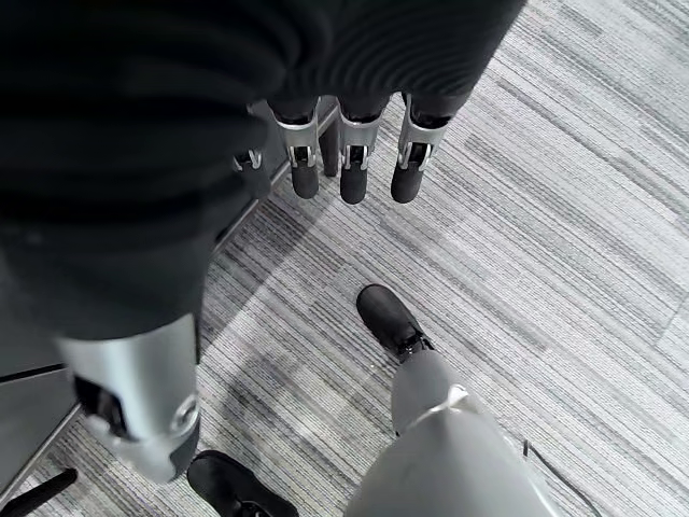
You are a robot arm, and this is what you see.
what depth is the spot at column 277, row 368 at 55.6 cm
Estimate the distance between the camera and the spot at column 640, row 221. 56.8 cm
Find the depth of the spot at column 466, row 28. 6.1 cm
Of the two, the spot at column 280, row 405 and the spot at column 167, row 242, which is closest to the camera? The spot at column 167, row 242
Depth estimate for the spot at column 526, row 423, please. 53.4 cm
Estimate how far from the lens the spot at column 328, row 41 is. 6.1 cm
